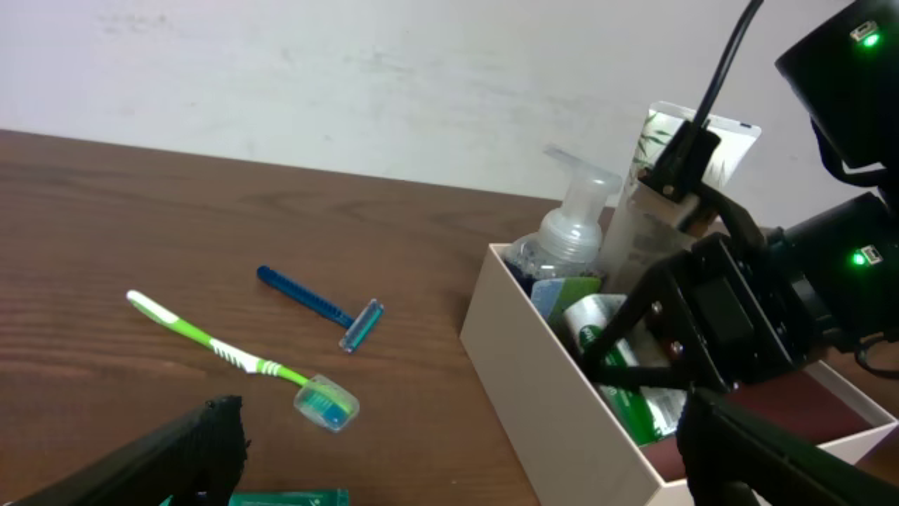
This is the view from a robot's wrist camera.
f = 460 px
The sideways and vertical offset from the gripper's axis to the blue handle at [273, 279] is 5.9 inches left and 4.5 inches down.
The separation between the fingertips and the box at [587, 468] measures 6.4 inches.
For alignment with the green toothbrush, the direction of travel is left.
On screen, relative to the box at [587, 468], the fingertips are higher.
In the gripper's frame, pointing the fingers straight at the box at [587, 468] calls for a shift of 2.6 inches right and 4.8 inches down.
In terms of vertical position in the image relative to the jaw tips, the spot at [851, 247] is further up.
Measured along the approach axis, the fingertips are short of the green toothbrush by 5.8 inches.
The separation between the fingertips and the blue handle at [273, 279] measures 12.7 inches.
